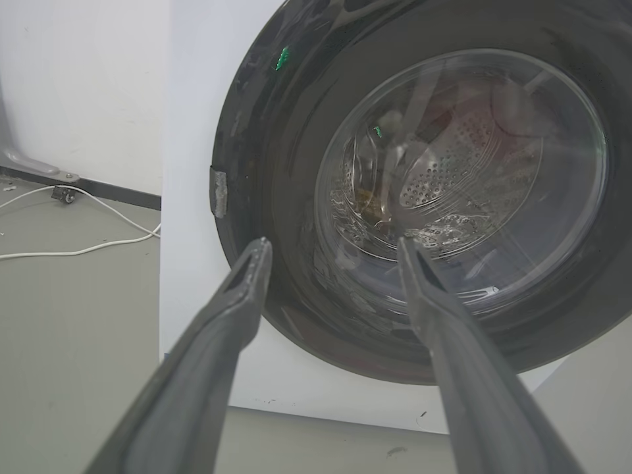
### Let me know the depth of the dark round door located at (265, 164). [m]
Estimated at 0.315 meters.

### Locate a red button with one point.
I can't find the red button in this picture.

